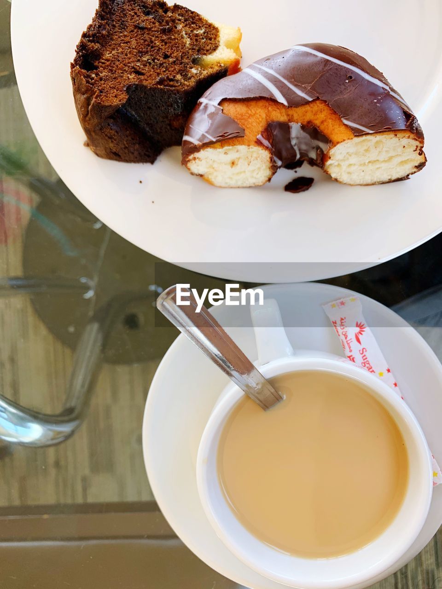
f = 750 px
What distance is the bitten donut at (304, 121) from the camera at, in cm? Close to 28.9 centimeters.
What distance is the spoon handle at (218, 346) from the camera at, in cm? Close to 26.1 centimeters.
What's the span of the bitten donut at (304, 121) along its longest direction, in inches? Probably 3.5 inches.
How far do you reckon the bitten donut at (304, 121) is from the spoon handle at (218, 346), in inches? roughly 3.8 inches
